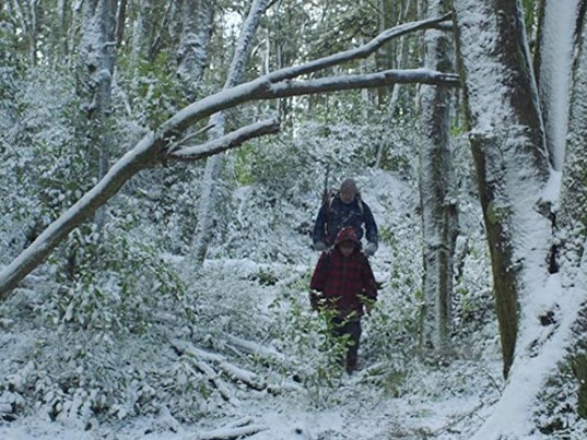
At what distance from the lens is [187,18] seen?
10.9 metres

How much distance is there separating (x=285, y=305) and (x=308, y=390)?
113 inches

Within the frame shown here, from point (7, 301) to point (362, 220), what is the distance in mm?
3744

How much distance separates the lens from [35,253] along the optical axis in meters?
4.73

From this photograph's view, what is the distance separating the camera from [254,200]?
13.4 m

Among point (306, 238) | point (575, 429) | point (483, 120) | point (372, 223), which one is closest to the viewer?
point (575, 429)

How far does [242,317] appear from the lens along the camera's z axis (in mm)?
8072

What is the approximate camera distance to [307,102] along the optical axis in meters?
30.9

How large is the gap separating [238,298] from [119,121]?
8.01ft

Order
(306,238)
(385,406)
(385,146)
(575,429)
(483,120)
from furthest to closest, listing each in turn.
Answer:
1. (385,146)
2. (306,238)
3. (385,406)
4. (483,120)
5. (575,429)

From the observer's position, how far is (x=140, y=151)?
4.44m

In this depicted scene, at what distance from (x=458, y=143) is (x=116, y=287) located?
9170 mm

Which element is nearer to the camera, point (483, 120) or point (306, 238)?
point (483, 120)

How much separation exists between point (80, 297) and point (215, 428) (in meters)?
1.53

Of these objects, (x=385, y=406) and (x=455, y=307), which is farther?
(x=455, y=307)

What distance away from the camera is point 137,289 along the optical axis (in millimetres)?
6301

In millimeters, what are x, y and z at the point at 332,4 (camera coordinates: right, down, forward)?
(1554, -8468, 27010)

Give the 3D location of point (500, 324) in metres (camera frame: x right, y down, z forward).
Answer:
(1.06, 0.54, 3.47)

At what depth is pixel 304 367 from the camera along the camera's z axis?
611 centimetres

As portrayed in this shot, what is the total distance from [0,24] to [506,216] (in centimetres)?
496

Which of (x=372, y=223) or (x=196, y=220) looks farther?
(x=196, y=220)

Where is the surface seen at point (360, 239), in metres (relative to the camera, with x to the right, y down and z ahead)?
(0.75, 0.22, 7.74)

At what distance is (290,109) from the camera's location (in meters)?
29.8
